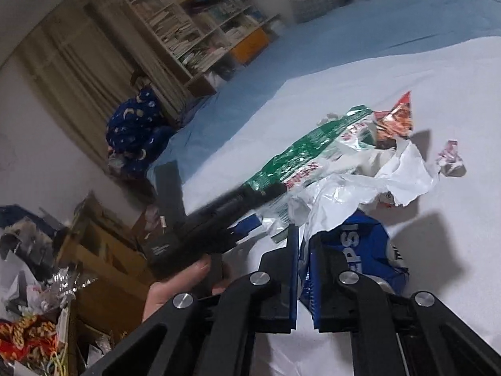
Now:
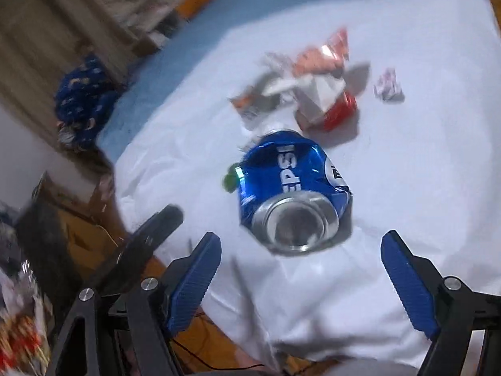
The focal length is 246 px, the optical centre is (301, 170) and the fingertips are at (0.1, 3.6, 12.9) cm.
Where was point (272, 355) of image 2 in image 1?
out of view
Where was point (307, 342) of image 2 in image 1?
out of view
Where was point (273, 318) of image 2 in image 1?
out of view
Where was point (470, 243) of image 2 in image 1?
out of view
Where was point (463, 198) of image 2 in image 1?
out of view
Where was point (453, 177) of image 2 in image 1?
out of view
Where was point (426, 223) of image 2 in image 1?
[480, 304]
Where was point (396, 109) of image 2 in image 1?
[457, 183]
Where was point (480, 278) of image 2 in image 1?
out of view
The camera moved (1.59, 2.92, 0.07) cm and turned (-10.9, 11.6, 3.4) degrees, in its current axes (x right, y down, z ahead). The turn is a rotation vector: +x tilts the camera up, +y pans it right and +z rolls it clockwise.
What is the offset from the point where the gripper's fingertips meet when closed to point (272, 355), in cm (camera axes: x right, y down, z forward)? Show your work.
Same point in image 1: out of view, so can't triangulate
Depth by eye ≈ 19.9 cm
Right of the camera ≈ -3.0 cm
Down from the camera ≈ 19.1 cm
Offset = (right, down, depth) - fingertips = (-3.0, 19.1, 19.9) - (0.1, 3.6, 12.9) = (-3.1, 15.5, 7.0) cm
Would closing now pinch that exact spot? no
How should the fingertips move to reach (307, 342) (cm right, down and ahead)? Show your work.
Same point in image 1: out of view, so can't triangulate
Depth by eye ≈ 18.5 cm
Right of the camera ≈ 0.5 cm
Down from the camera ≈ 15.8 cm
Offset = (right, down, depth) - fingertips = (0.5, 15.8, 18.5) - (0.1, 3.6, 12.9) = (0.4, 12.2, 5.6) cm
Would closing now pinch that exact spot? no
